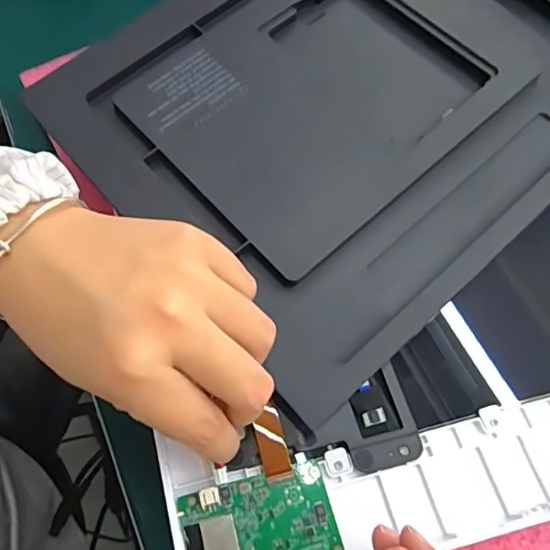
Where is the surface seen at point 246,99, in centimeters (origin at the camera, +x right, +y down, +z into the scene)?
(-1.7, -10.2, 29.9)

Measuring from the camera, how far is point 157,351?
177 millimetres

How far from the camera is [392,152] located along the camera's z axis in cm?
29.1

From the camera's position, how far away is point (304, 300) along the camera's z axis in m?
0.264

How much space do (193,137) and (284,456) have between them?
6.73 inches

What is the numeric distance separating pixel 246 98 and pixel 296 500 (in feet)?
0.695

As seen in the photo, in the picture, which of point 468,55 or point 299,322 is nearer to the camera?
point 299,322

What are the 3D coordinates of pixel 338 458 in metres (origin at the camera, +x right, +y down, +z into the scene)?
(0.028, 0.082, 0.245)

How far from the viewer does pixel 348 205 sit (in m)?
0.274

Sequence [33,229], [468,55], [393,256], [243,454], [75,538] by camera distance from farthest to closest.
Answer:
[75,538] > [468,55] > [393,256] > [243,454] > [33,229]

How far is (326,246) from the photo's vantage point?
0.867 ft

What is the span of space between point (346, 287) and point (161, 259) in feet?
0.350

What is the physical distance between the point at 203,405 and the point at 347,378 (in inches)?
3.02

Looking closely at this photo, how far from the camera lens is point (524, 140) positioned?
30.5 cm

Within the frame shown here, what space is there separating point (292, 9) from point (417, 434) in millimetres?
257

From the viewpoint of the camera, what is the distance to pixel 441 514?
236mm

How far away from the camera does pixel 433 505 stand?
0.239 m

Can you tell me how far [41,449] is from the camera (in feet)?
1.587

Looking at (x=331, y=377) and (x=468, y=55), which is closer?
(x=331, y=377)

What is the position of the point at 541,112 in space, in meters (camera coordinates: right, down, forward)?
(0.151, -0.094, 0.310)

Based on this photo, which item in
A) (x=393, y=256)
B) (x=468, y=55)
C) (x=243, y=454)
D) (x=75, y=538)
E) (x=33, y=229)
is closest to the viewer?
(x=33, y=229)

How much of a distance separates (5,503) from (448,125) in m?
0.405

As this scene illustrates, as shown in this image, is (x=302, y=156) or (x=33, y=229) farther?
(x=302, y=156)
